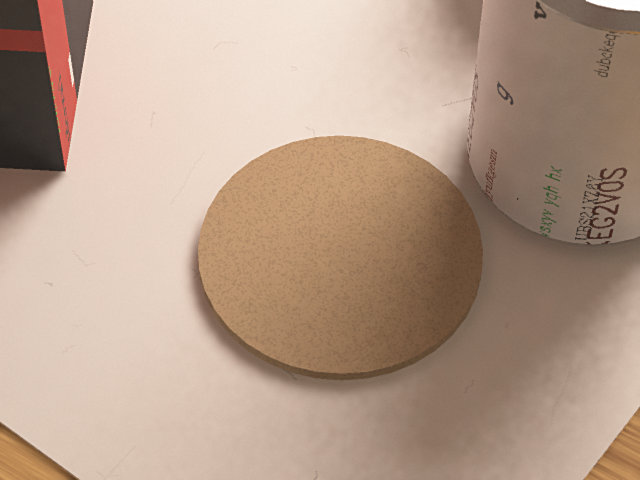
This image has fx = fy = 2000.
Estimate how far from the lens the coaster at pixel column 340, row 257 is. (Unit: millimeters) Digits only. 609
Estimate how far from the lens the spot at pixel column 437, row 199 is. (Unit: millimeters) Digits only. 622
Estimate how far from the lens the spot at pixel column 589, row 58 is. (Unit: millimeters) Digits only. 540
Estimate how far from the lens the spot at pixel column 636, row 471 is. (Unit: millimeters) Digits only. 576
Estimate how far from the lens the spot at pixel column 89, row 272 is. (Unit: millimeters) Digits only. 610
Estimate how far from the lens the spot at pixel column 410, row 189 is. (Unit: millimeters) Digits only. 624
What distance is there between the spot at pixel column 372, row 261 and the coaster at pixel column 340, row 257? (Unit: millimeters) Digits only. 10
